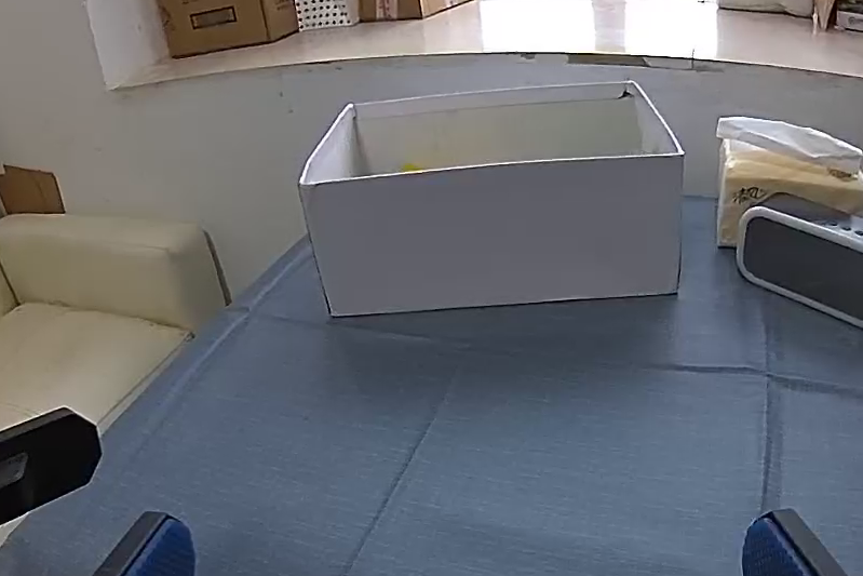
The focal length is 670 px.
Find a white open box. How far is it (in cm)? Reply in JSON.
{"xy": [497, 218], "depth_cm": 48.2}
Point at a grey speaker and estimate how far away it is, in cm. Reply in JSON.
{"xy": [819, 259], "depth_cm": 45.5}
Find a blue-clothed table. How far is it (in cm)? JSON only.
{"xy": [506, 508], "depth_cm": 36.5}
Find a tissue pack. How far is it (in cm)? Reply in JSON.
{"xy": [786, 181], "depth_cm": 50.3}
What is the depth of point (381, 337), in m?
0.512
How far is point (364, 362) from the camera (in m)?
0.488
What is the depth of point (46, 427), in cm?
12.4
